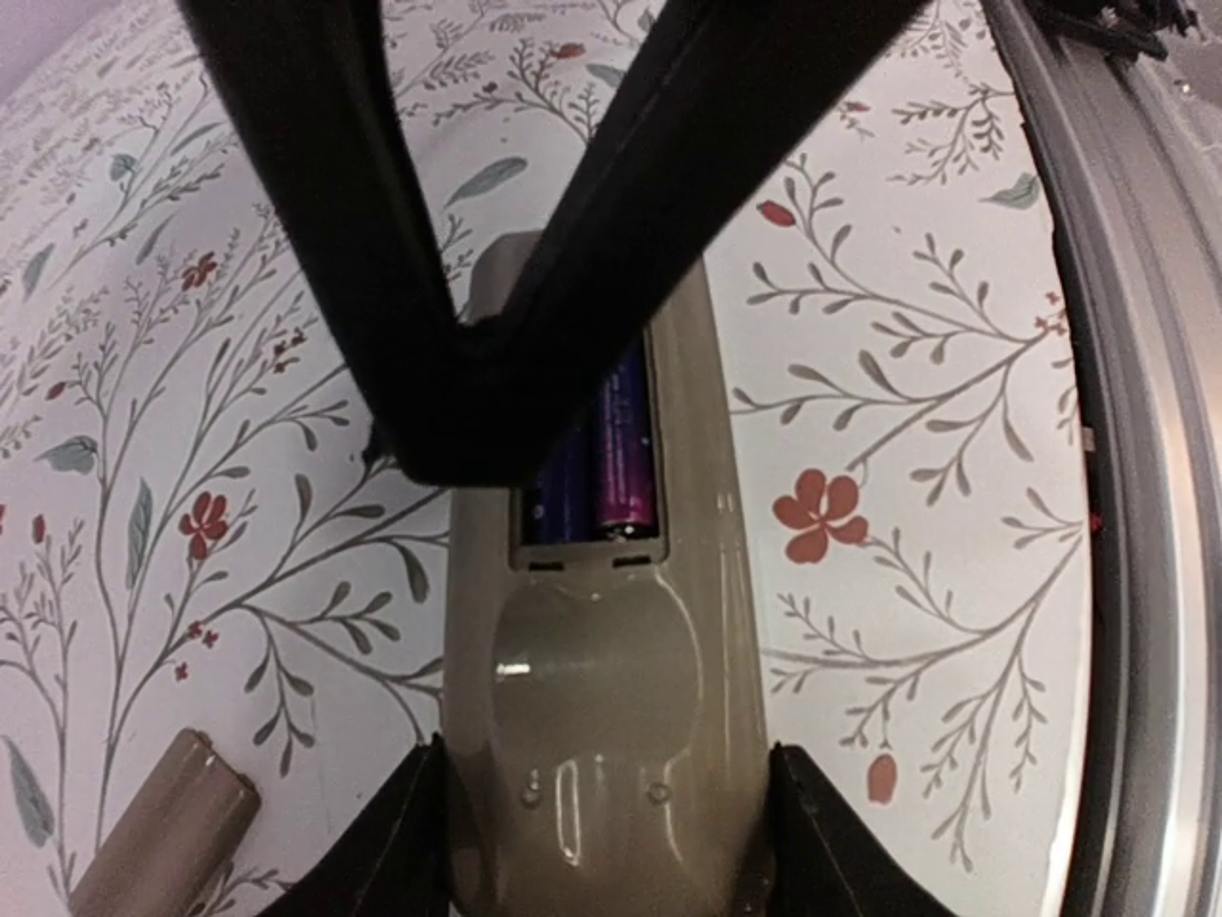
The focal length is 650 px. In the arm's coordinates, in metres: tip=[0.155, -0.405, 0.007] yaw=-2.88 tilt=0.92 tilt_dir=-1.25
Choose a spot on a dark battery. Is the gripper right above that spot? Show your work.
Dark battery: at (625, 488)
Where the gripper would land: (607, 779)
Error right in the picture ~ 0.004 m
Error up in the picture ~ 0.043 m
Picture right, in the arm's axes = (cos(yaw), sin(yaw)) = (cos(-2.88), sin(-2.88)) = (-0.966, -0.259)
Picture up, in the arm's axes = (-sin(yaw), cos(yaw)) = (0.259, -0.966)
Move = error right * picture right + error up * picture up = 0.004 * (-0.966, -0.259) + 0.043 * (0.259, -0.966) = (0.007, -0.043) m
New position = tip + move = (0.155, -0.405) + (0.007, -0.043) = (0.162, -0.448) m
Distance to move = sqrt(0.007**2 + (-0.043)**2) = 0.044 m
Lined up (within 0.02 m)? 0.044 >= 0.02, so no
